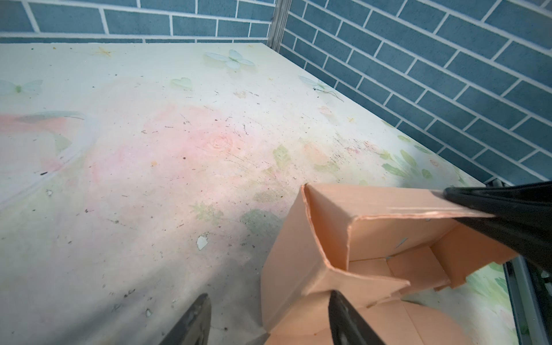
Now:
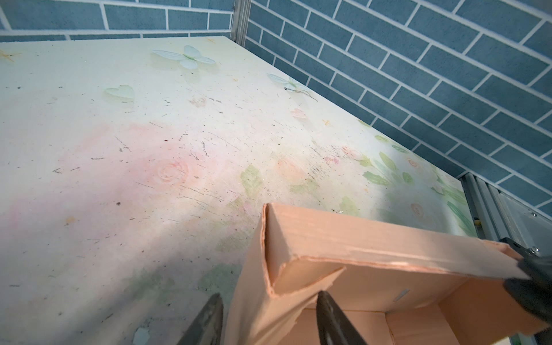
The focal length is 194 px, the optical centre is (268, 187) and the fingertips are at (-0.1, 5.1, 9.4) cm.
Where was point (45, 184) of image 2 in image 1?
[137, 139]
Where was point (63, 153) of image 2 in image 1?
[146, 121]
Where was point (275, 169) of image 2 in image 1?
[302, 151]
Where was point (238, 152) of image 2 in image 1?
[271, 135]
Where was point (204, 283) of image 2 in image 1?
[244, 218]
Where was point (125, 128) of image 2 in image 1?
[186, 108]
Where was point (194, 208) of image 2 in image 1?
[237, 169]
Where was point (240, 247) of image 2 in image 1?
[271, 200]
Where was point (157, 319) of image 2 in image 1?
[212, 233]
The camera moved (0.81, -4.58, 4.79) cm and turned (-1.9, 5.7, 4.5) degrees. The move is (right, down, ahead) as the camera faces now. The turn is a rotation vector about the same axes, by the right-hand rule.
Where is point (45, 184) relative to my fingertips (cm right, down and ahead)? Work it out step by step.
Match in image 1: (137, 139)
Lens distortion: small
Corrected for the turn = (137, 139) rotated by (1.9, -5.7, -4.5) degrees = (101, 140)
Disparity in x = 101 - 45 = 56 px
Pixels from centre = 101 - 268 = -167 px
Depth = (focal length * move right - pixels from centre * move ahead) / disparity = (194 * 0.81 - (-167) * 4.79) / 56 = (157.14 - (-799.93)) / 56 = 957.07 / 56 = 17.1 cm
Right of the camera = (x - centre x) * depth / focal length = (45 - 268) * 17.1 / 194 = -19.7 cm
Down from the camera = (y - centre y) * depth / focal length = (184 - 187) * 17.1 / 194 = -0.3 cm
From the fingertips = (right, down, depth) - fingertips = (-19.7, -0.3, 17.1) - (-0.1, 5.1, 9.4) = (-19.6, -5.4, 7.7) cm
Between the fingers? no
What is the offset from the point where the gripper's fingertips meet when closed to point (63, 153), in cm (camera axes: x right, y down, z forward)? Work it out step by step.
Match in image 1: (146, 121)
Lens distortion: small
Corrected for the turn = (146, 121) rotated by (1.9, -5.7, -4.5) degrees = (110, 120)
Disparity in x = 110 - 63 = 47 px
Pixels from centre = 110 - 268 = -158 px
Depth = (focal length * move right - pixels from centre * move ahead) / disparity = (194 * 0.81 - (-158) * 4.79) / 47 = (157.14 - (-756.82)) / 47 = 913.96 / 47 = 19.4 cm
Right of the camera = (x - centre x) * depth / focal length = (63 - 268) * 19.4 / 194 = -20.5 cm
Down from the camera = (y - centre y) * depth / focal length = (153 - 187) * 19.4 / 194 = -3.4 cm
From the fingertips = (right, down, depth) - fingertips = (-20.5, -3.4, 19.4) - (-0.1, 5.1, 9.4) = (-20.4, -8.5, 10.0) cm
Between the fingers? no
